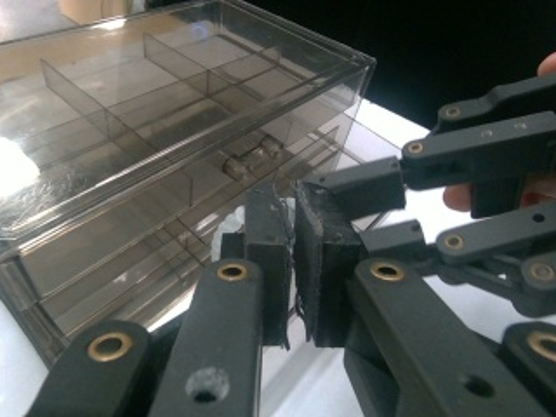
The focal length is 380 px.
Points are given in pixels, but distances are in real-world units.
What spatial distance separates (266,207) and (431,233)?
24.9cm

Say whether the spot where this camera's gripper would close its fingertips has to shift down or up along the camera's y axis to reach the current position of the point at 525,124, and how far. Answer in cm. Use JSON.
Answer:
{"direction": "up", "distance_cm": 3.3}

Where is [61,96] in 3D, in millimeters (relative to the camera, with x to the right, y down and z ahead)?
(-120, -62, 200)

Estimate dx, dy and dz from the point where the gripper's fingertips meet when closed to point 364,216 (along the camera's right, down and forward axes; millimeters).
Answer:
(36, 1, 55)

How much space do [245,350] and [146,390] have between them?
1.7cm

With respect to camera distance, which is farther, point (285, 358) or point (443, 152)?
point (285, 358)

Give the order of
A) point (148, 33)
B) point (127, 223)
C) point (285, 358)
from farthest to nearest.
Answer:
point (148, 33)
point (285, 358)
point (127, 223)

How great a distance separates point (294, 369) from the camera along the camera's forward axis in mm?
211

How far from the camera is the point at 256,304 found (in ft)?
0.212

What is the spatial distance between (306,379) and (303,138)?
5.45 inches

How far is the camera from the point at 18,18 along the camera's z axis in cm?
162.5

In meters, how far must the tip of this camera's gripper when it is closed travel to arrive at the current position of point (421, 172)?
0.078

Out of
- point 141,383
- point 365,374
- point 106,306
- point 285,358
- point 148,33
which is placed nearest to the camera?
point 141,383

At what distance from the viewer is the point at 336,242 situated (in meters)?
0.078

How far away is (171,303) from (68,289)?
3.12 inches

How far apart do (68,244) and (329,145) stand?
193 millimetres

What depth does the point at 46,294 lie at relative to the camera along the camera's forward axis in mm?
129

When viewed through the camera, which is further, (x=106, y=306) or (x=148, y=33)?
(x=148, y=33)

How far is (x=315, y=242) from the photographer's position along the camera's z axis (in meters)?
0.082

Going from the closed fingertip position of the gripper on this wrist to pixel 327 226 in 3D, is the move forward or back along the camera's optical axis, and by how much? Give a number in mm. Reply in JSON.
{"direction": "back", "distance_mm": 28}

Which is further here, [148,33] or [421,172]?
[148,33]

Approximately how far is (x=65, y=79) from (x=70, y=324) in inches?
5.41

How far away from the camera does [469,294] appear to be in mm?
273

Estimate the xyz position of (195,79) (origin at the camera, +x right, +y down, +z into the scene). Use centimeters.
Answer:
(-5.3, -8.3, 23.8)

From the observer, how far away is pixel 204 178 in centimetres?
17.2

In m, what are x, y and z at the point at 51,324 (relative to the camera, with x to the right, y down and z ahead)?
(-0.088, 0.045, 0.139)

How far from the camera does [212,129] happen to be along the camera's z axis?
170 mm
